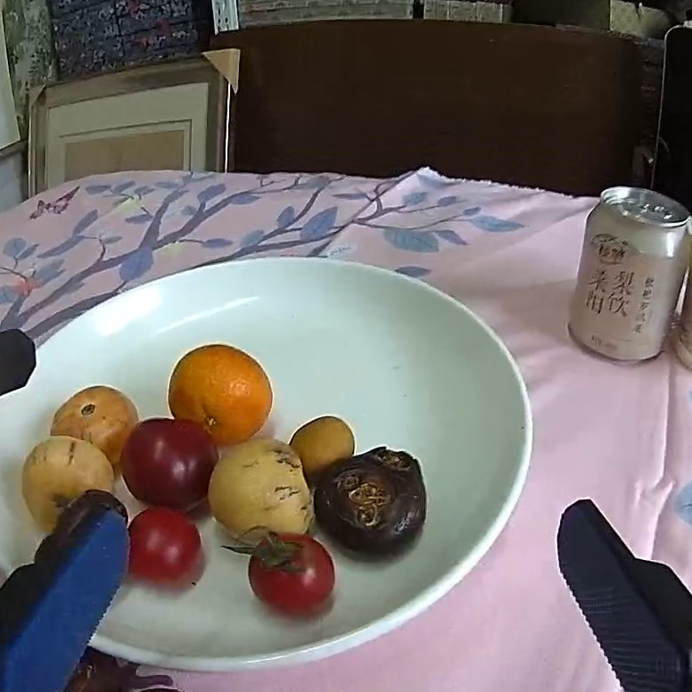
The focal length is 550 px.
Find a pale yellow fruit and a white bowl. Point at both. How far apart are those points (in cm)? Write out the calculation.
Pale yellow fruit: pixel (259, 485), depth ~ 18.9 cm
White bowl: pixel (374, 348), depth ~ 30.2 cm
Offset across the image ~ 6.8 cm
Depth offset = 30.2 - 18.9 = 11.3 cm
Total distance = sqrt(offset across the image**2 + depth offset**2) = sqrt(6.8**2 + 11.3**2) = 13.2 cm
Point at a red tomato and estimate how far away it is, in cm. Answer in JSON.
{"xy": [165, 546], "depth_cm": 18.1}
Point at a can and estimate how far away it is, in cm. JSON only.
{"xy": [636, 235], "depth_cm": 25.5}
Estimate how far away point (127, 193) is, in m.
0.54
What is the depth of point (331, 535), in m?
0.20
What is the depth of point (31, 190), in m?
1.27
